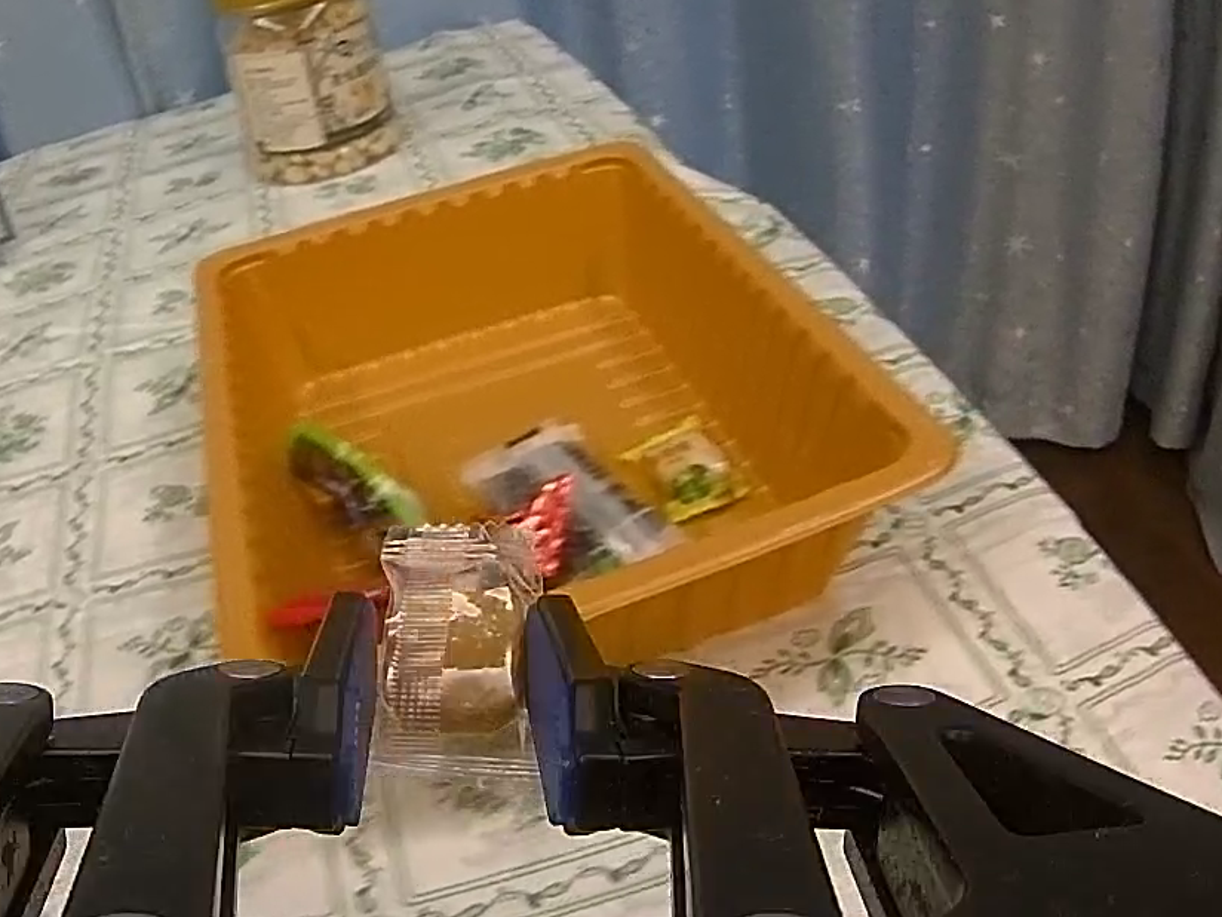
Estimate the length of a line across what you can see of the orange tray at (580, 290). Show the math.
Actual size ≈ 23.1 cm
Edge pixels: (207, 431), (896, 383)
Size in the image = √((896 − 207)² + (431 − 383)²) = 691 px
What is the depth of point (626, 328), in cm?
50.2
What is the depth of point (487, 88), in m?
0.783
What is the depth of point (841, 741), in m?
0.087
